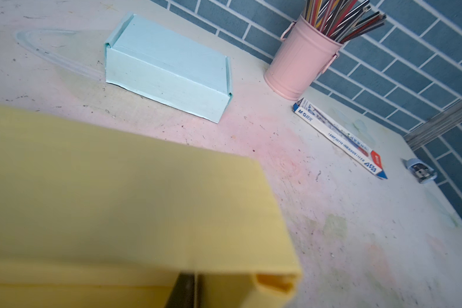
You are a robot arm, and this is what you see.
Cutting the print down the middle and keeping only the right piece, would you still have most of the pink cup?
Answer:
Yes
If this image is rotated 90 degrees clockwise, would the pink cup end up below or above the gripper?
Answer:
Below
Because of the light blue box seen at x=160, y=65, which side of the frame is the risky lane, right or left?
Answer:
Left
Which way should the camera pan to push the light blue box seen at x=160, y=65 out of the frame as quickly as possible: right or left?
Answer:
Right
